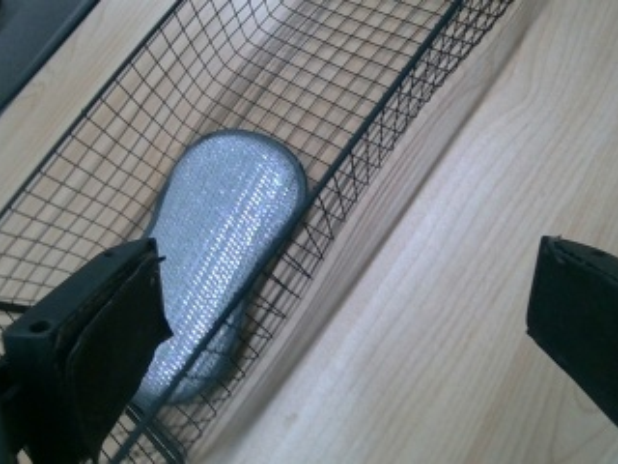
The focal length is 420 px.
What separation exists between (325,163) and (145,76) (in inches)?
6.73

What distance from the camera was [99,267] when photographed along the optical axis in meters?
0.07

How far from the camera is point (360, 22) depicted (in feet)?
0.97

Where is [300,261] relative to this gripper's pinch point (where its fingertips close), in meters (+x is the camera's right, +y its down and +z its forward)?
(-0.013, 0.011, 0.137)

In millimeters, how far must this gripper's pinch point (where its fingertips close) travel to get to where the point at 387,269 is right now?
128

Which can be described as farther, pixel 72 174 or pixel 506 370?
pixel 72 174

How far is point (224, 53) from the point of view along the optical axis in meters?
0.32

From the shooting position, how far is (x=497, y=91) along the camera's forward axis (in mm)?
252

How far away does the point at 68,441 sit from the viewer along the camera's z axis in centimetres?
6.0

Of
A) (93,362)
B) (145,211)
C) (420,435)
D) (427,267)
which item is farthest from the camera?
(145,211)

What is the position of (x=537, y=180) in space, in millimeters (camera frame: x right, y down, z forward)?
(125, -28, 231)

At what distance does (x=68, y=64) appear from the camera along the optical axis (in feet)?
1.19

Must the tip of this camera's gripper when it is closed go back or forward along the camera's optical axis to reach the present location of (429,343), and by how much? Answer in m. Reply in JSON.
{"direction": "forward", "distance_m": 0.105}

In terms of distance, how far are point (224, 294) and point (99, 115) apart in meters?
0.20

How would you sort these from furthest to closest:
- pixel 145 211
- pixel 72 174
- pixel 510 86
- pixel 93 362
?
pixel 72 174 > pixel 145 211 > pixel 510 86 > pixel 93 362

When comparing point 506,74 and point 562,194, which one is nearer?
point 562,194

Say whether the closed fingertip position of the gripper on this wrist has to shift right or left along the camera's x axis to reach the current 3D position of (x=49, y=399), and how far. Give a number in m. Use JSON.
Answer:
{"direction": "left", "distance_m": 0.044}

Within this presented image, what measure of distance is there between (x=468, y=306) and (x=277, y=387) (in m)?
0.11

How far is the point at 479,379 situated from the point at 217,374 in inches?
5.40

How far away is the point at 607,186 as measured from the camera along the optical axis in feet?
0.73

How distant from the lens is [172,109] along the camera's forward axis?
310 mm

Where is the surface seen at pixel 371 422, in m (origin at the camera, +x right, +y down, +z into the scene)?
(0.032, 0.097, 0.213)

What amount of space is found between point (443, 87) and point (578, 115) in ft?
0.25

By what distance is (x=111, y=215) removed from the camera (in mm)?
295

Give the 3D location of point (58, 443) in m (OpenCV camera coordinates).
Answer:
(-0.037, 0.031, 0.060)

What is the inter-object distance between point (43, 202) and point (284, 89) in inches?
8.02
